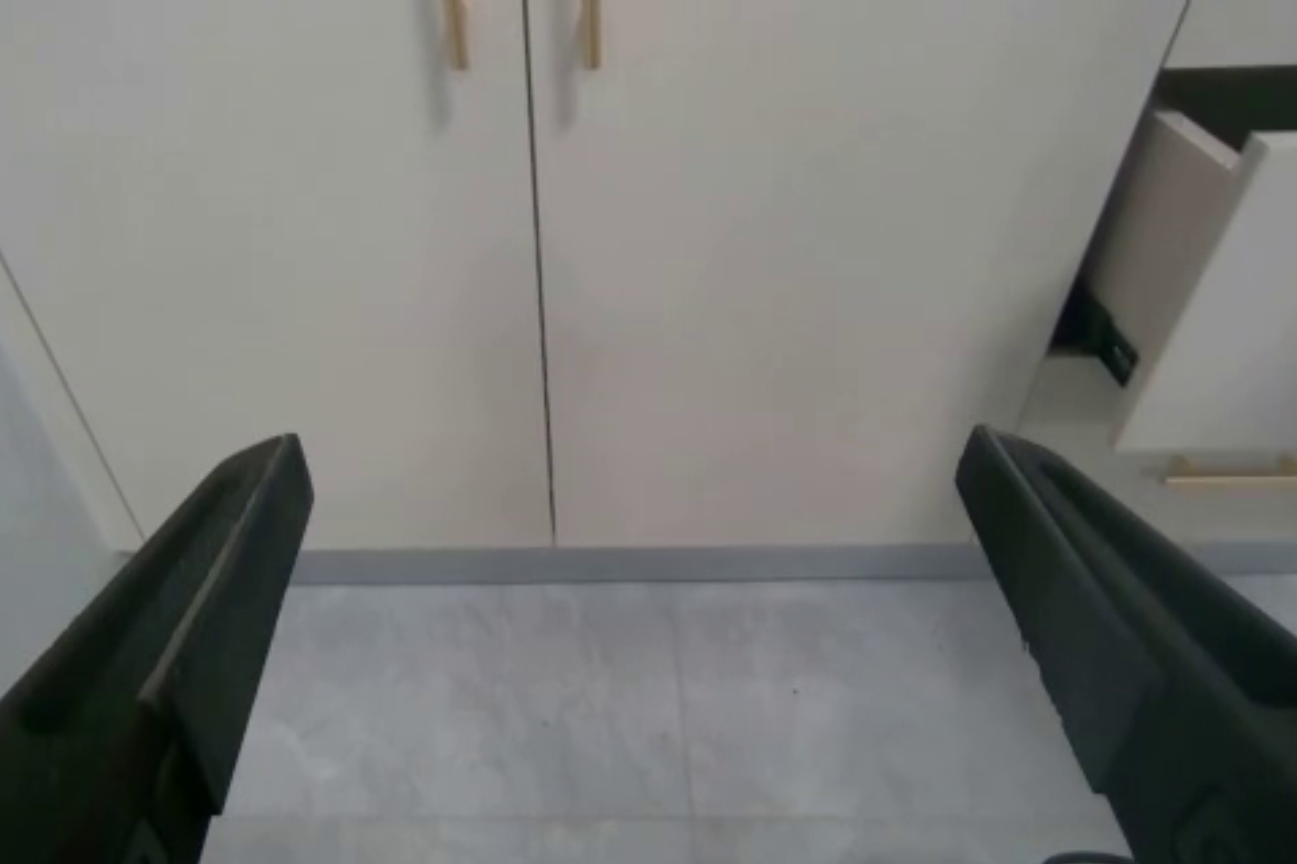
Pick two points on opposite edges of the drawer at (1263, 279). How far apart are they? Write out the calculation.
Actual span ≈ 27.5 cm
Edge pixels: (1263, 71), (1263, 448)
Span in pixels = 448 - 71 = 377 px
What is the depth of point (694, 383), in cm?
77.7
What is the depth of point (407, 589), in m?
1.040
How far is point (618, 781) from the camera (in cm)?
86.3
